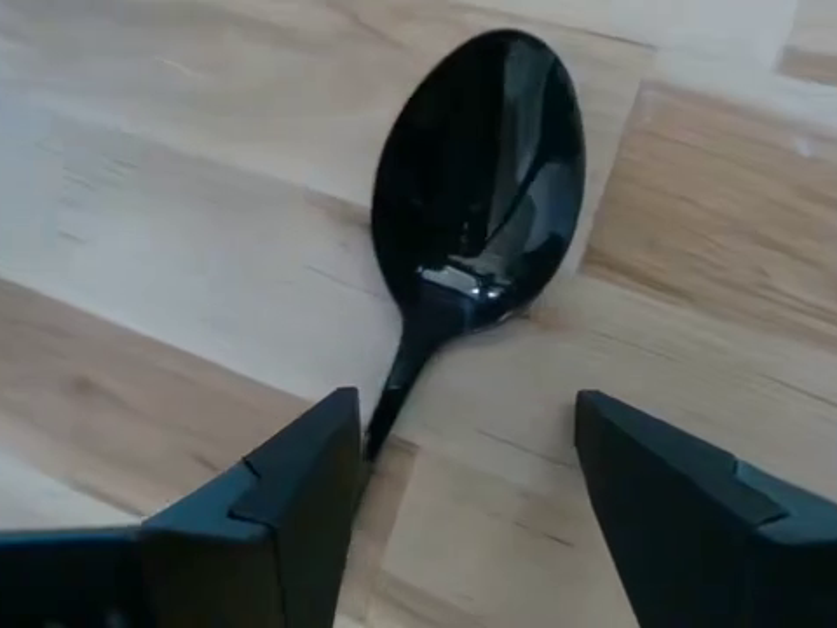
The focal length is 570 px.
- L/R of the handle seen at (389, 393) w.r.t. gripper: left
